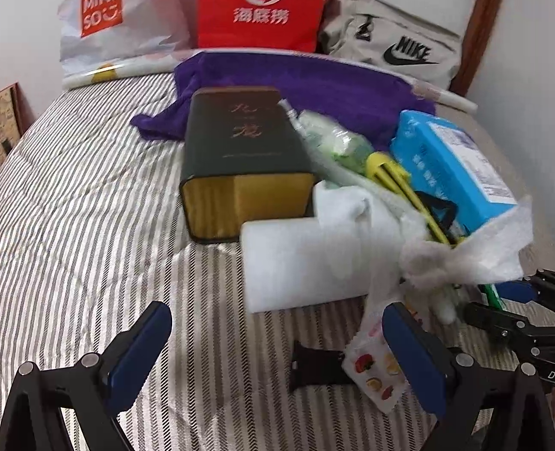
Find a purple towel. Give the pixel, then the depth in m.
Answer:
(303, 91), 0.346 m

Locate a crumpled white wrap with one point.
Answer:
[473,249]

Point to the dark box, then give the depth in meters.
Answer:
(243, 156), 0.144 meters

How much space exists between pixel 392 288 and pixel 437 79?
0.547m

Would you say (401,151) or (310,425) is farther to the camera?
(401,151)

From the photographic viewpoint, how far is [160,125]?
8.90 inches

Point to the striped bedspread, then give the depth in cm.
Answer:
[67, 211], 18.1 cm

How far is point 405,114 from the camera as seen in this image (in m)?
0.241

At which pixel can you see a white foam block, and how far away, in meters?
(298,262), 0.136 meters

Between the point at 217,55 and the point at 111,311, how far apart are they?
0.374 meters

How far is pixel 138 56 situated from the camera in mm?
332

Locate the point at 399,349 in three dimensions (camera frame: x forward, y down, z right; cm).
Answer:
(8.9, 5.0, 4.9)

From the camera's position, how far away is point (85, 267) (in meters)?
0.153

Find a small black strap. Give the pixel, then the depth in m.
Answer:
[316,365], 0.138 m

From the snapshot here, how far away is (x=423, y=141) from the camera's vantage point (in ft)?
0.725

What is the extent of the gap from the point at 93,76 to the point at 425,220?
20.13 inches

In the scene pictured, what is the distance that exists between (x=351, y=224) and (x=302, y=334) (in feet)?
0.238

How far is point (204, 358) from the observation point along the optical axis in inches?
5.27

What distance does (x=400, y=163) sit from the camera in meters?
0.267

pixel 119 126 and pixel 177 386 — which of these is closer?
pixel 177 386

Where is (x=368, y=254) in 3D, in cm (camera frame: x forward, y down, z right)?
(13.9, 1.6, 5.0)

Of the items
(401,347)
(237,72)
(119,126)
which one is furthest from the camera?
(237,72)

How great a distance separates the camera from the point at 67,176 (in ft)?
0.671
